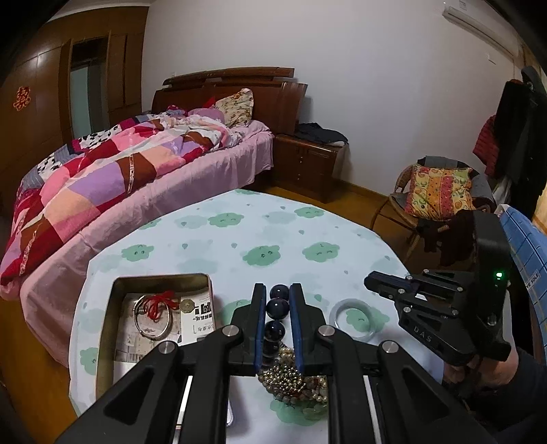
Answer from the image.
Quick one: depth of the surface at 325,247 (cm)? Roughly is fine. 39 centimeters
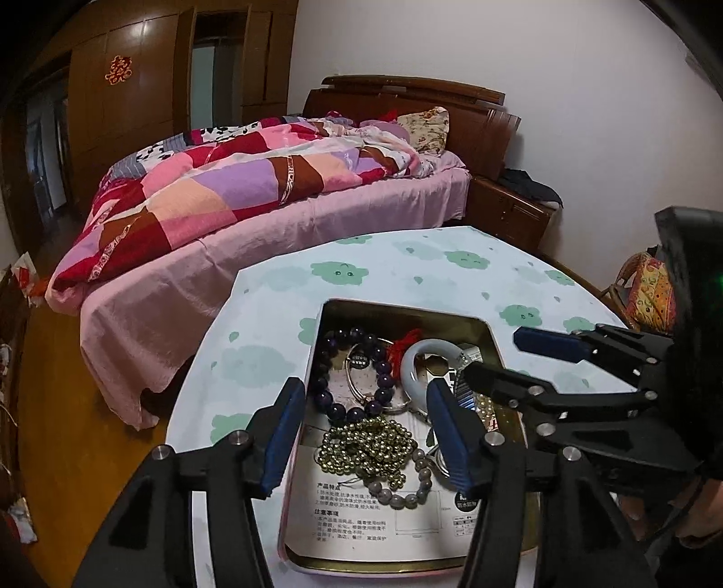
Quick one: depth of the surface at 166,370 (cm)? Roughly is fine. 64 centimeters
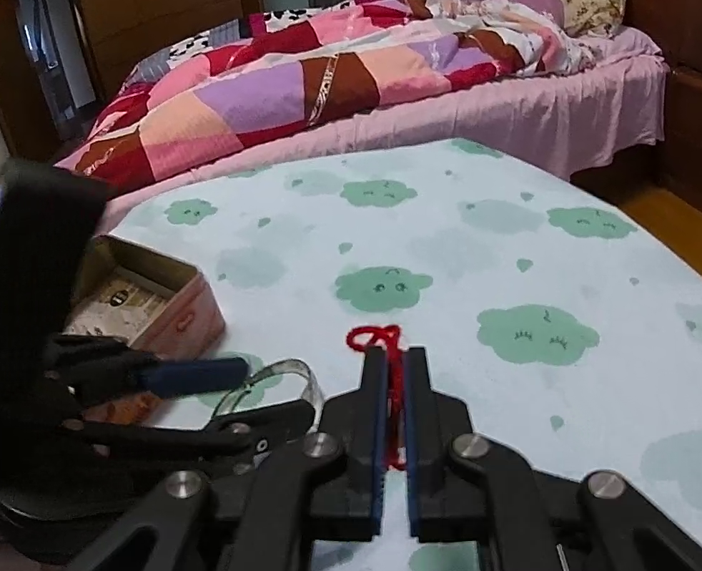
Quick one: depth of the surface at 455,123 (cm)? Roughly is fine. 97 centimeters
